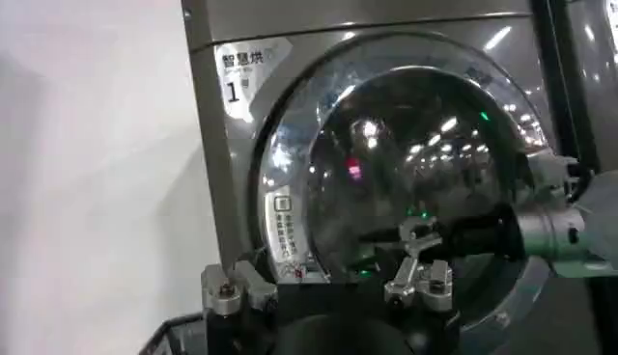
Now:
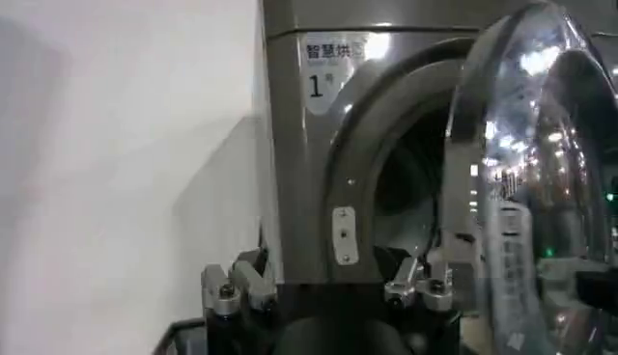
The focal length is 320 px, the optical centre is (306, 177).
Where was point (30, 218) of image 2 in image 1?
[24, 233]
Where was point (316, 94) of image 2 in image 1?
[233, 99]
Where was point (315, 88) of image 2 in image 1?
[232, 93]
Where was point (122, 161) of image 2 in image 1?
[105, 173]
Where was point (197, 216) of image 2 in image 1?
[180, 219]
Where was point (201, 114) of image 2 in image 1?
[176, 122]
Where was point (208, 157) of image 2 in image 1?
[186, 163]
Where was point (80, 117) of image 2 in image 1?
[62, 134]
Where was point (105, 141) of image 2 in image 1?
[88, 155]
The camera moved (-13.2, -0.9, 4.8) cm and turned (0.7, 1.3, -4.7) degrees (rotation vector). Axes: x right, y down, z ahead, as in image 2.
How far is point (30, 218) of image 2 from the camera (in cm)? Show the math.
In image 1: (24, 233)
Lens distortion: small
Without the rotation = (24, 233) rotated by (-0.7, -1.3, 4.7) degrees = (6, 214)
Disparity in x = 6 - 30 = -24 px
Pixels from centre = 6 - 306 = -300 px
Depth = (focal length · move right - pixels from centre · move ahead) / disparity = (320 · (-13.2) - (-300) · 4.8) / (-24) = (-4224 - (-1440)) / (-24) = -2784 / (-24) = 116.0 cm
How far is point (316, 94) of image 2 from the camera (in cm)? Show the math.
In image 1: (233, 99)
Lens distortion: small
Without the rotation = (233, 99) rotated by (-0.7, -1.3, 4.7) degrees = (232, 97)
Disparity in x = 232 - 316 = -84 px
Pixels from centre = 232 - 306 = -74 px
Depth = (focal length · move right - pixels from centre · move ahead) / disparity = (320 · (-13.2) - (-74) · 4.8) / (-84) = (-4224 - (-355.2)) / (-84) = -3868.8 / (-84) = 46.1 cm
